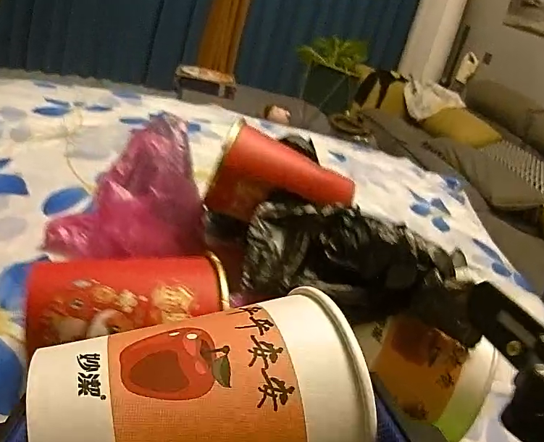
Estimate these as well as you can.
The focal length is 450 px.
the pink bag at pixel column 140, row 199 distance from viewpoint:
9.4 inches
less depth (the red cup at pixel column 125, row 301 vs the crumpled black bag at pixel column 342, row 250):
the red cup
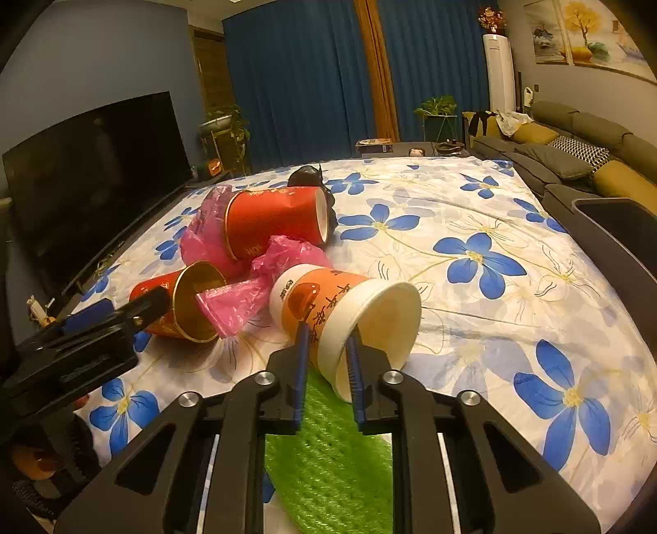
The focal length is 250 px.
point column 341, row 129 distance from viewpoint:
111.2 inches
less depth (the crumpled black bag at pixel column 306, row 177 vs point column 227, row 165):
the crumpled black bag at pixel column 306, row 177
